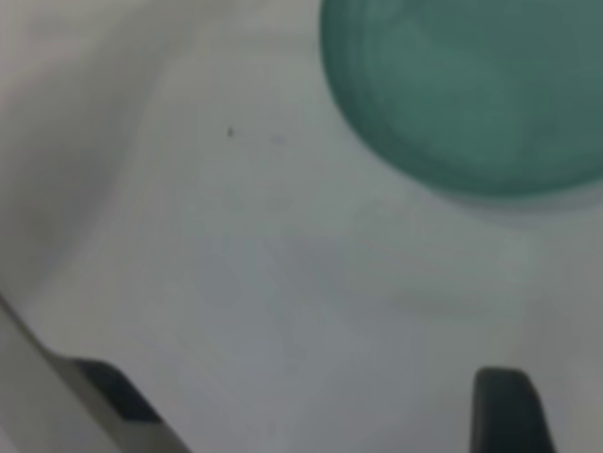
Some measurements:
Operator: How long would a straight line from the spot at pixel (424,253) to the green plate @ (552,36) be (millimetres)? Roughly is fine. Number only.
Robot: 108
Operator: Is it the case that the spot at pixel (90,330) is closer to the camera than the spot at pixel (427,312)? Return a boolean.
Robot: False
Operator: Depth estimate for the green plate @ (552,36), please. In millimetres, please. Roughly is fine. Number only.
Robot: 357
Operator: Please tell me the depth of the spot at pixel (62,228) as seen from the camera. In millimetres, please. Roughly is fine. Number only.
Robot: 497
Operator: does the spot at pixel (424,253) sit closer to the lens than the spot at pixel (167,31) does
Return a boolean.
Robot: True
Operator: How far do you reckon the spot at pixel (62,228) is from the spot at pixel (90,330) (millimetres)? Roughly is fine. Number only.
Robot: 68
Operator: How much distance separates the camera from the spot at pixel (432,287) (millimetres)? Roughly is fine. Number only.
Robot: 363
